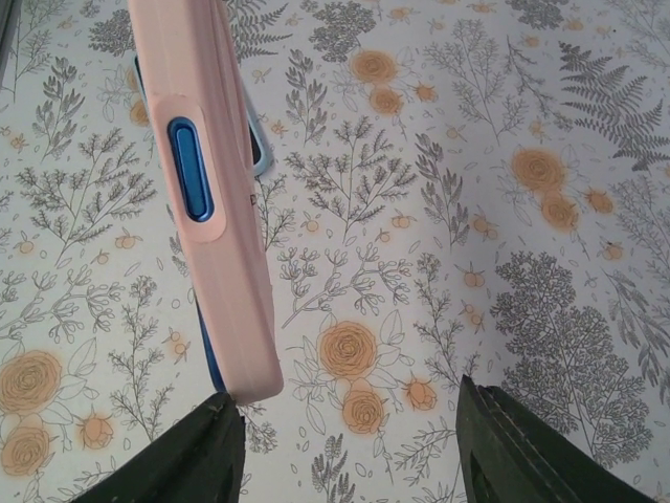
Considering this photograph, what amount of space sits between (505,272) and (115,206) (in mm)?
295

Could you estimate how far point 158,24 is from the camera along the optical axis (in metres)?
0.081

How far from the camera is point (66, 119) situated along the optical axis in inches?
14.64

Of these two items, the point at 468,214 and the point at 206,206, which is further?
the point at 468,214

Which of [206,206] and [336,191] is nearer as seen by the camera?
[206,206]

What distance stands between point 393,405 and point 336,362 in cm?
4.6

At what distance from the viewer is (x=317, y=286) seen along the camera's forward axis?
32.0 cm

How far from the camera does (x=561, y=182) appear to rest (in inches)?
14.43

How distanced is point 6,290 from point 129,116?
16.1 cm

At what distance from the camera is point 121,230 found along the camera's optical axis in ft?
1.091

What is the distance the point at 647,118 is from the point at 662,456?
0.290 m

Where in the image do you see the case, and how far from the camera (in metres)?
(218, 231), 0.087 metres

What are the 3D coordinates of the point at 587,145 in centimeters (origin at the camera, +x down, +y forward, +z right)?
(-9.3, 38.4, 22.1)

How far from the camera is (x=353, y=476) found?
27.1cm

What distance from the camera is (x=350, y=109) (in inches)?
15.28

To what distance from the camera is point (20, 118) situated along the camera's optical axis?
0.370 meters

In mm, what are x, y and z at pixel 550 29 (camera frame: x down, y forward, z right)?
(-222, 443, 216)
